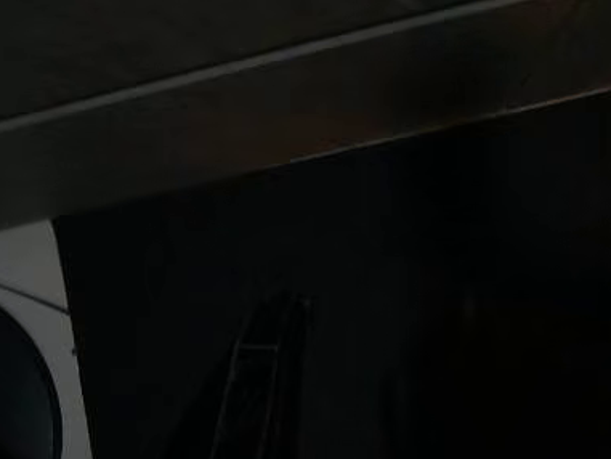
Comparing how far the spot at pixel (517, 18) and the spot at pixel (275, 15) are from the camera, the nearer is the spot at pixel (275, 15).
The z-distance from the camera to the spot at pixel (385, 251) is 0.641 m.
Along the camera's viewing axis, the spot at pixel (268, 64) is 0.360 m out.
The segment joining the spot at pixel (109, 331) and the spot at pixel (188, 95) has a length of 0.372 m.
